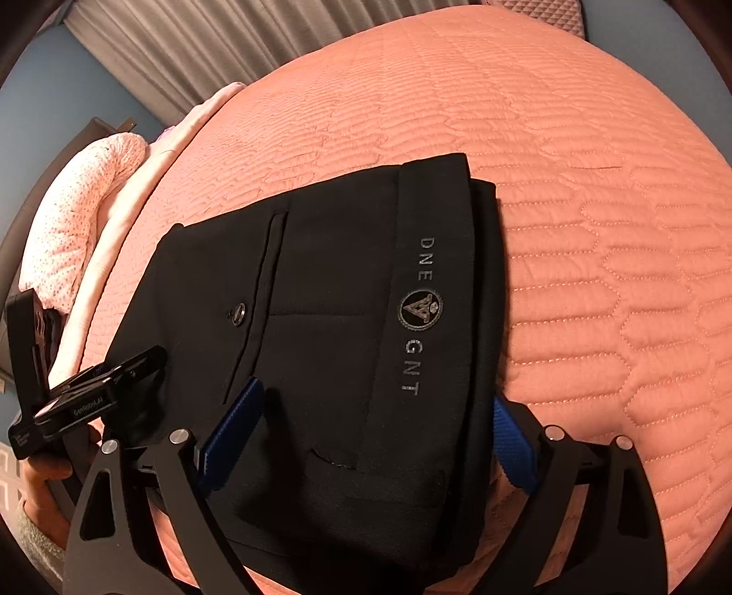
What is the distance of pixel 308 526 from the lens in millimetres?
83

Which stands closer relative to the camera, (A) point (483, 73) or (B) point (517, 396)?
(B) point (517, 396)

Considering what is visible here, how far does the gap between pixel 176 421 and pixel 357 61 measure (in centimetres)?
64.4

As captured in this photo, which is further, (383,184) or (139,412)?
(139,412)

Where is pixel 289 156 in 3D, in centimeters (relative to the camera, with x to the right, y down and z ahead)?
(-8.6, -16.6, 28.2)

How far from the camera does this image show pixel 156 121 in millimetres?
1231

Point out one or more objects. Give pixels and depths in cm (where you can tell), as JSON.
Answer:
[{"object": "grey curtain", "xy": [206, 46]}, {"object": "pants", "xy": [330, 320], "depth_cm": 12.5}]

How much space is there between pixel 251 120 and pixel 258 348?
0.539 meters

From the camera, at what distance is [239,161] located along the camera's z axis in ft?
1.146

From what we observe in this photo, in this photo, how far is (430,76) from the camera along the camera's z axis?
0.272m

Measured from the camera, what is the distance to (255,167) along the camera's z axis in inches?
12.20

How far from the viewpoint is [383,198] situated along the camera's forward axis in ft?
0.442

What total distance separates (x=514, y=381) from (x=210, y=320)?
17.8 centimetres

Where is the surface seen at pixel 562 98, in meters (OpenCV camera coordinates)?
(0.198, -0.205, 0.173)

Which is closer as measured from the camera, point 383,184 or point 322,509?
point 322,509

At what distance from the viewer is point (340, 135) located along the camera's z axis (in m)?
0.264

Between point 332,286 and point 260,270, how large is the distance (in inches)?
2.16

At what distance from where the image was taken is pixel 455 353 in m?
0.093
